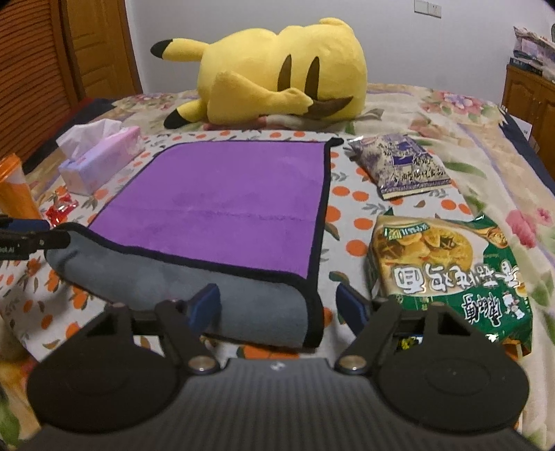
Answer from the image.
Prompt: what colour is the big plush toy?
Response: yellow with black tips

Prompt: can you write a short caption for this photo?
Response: a black gripper reaches over a partly folded cloth on a patterned table, with a plush toy and some packets around it.

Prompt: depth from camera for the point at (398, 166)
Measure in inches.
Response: 11.5in

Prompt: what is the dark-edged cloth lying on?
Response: a white cloth with an orange pattern

